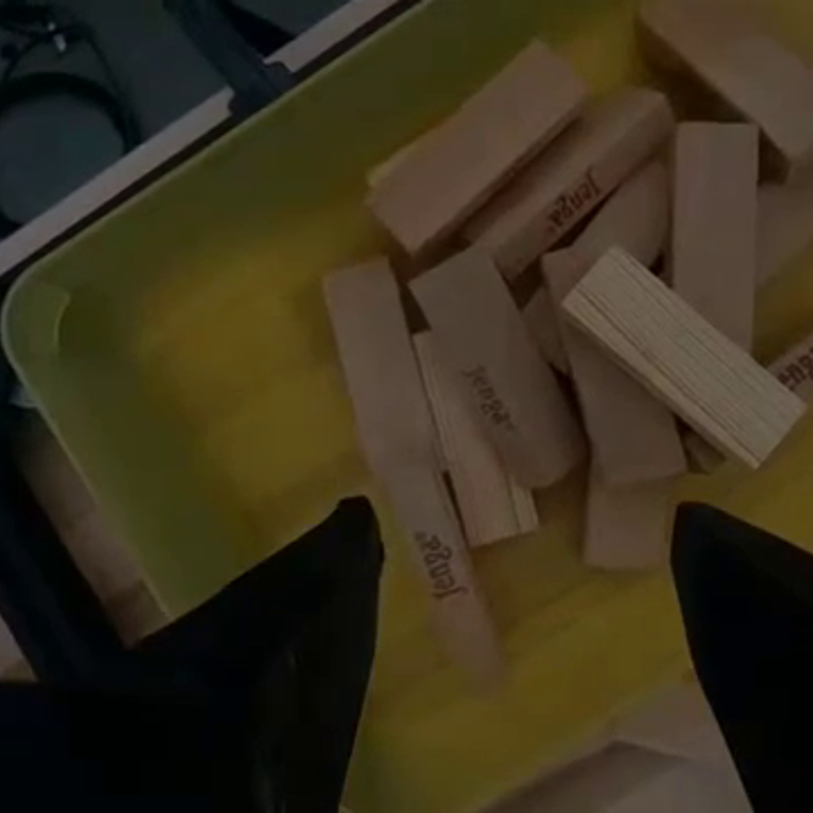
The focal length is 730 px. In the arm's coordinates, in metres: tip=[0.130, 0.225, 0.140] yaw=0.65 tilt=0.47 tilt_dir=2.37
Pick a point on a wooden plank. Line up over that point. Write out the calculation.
Wooden plank: pixel (714, 147)
Spot straight below the gripper: (533, 518)
Gap right in the picture: about 0.056 m
Gap up in the picture: about 0.112 m
Picture right, in the arm's axes = (cos(yaw), sin(yaw)) = (cos(0.65), sin(0.65)) = (0.796, 0.605)
Picture up, in the arm's axes = (-sin(yaw), cos(yaw)) = (-0.605, 0.796)
Move = gap right * picture right + gap up * picture up = 0.056 * (0.796, 0.605) + 0.112 * (-0.605, 0.796) = (-0.023, 0.123) m
Goal = tip + move = (0.130, 0.225) + (-0.023, 0.123) = (0.107, 0.348) m
Distance to move = sqrt((-0.023)^2 + 0.123^2) = 0.125 m
Lined up before moving (within 0.02 m)? 0.125 >= 0.02, so no
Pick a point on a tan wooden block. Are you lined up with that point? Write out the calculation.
Tan wooden block: pixel (461, 294)
Spot straight below the gripper: (533, 518)
Gap right in the picture: about -0.022 m
Gap up in the picture: about 0.069 m
Picture right, in the arm's axes = (cos(yaw), sin(yaw)) = (cos(0.65), sin(0.65)) = (0.796, 0.605)
Picture up, in the arm's axes = (-sin(yaw), cos(yaw)) = (-0.605, 0.796)
Move = gap right * picture right + gap up * picture up = -0.022 * (0.796, 0.605) + 0.069 * (-0.605, 0.796) = (-0.059, 0.042) m
Goal = tip + move = (0.130, 0.225) + (-0.059, 0.042) = (0.071, 0.267) m
Distance to move = sqrt((-0.059)^2 + 0.042^2) = 0.072 m
Lined up (within 0.02 m)? 0.072 >= 0.02, so no
